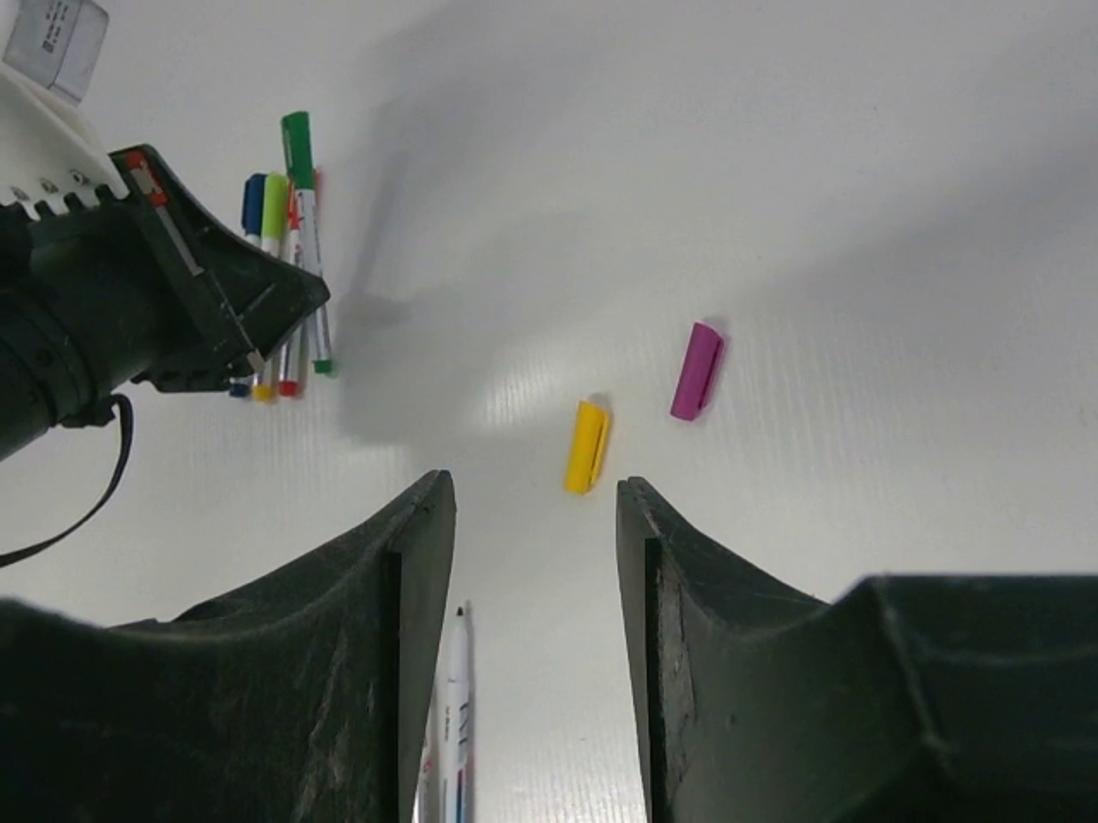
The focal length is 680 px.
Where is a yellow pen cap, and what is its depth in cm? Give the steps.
Location: (592, 419)
Endpoints: (580, 492), (595, 404)
Size in pixels = √((595 - 580)² + (492 - 404)²) = 89 px
Physical size ≈ 4.0 cm
Depth = focal length × physical size / size in pixels = 680 × 4.0 / 89 = 30.6 cm
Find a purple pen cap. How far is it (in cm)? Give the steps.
Location: (707, 343)
Endpoints: (686, 419), (711, 328)
Size in pixels = √((711 - 686)² + (419 - 328)²) = 94 px
Physical size ≈ 4.1 cm
Depth = focal length × physical size / size in pixels = 680 × 4.1 / 94 = 29.7 cm
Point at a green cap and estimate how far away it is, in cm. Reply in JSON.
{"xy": [277, 192], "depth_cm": 41.1}
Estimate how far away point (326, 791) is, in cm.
7.2
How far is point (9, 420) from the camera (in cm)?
21.4
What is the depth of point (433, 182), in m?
0.375
